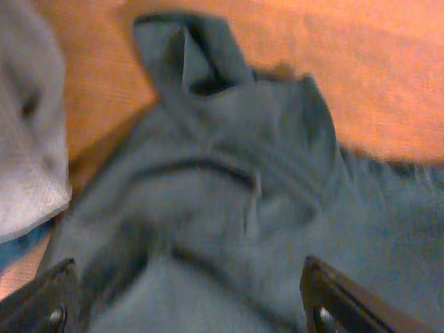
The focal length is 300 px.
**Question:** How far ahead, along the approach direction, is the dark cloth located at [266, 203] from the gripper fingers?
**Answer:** around 0.130 m

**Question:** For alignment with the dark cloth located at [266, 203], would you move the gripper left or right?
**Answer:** right

